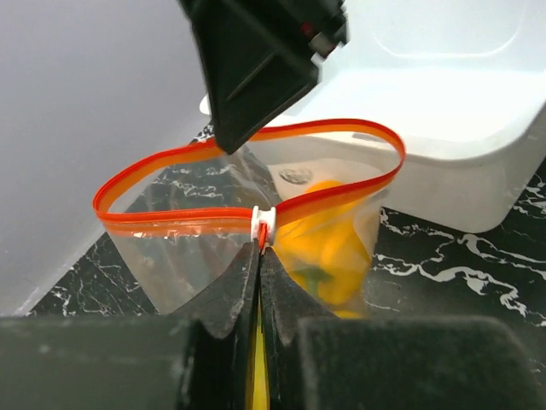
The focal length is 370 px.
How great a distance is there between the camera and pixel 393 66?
615 mm

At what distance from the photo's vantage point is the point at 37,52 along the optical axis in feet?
1.98

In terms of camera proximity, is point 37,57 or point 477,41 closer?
point 477,41

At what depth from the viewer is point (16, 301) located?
65.7cm

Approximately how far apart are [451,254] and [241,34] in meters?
0.31

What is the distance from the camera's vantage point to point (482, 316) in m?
0.33

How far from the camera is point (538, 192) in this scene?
1.257ft

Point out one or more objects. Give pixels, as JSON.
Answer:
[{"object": "zipper", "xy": [182, 214]}]

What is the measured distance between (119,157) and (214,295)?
0.71 meters

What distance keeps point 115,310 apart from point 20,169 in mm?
307

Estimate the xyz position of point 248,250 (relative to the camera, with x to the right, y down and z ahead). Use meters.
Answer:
(-0.009, 0.016, 0.131)

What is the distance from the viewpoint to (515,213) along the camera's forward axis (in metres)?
0.38

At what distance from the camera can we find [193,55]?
2.622ft

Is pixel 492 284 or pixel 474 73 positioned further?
pixel 474 73

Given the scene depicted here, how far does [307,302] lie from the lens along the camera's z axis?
8.9 cm

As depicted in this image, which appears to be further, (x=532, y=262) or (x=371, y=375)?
(x=532, y=262)

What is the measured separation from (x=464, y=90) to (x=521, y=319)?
1.101 feet

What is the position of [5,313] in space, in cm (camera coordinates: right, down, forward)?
(-48.6, 19.6, 64.8)
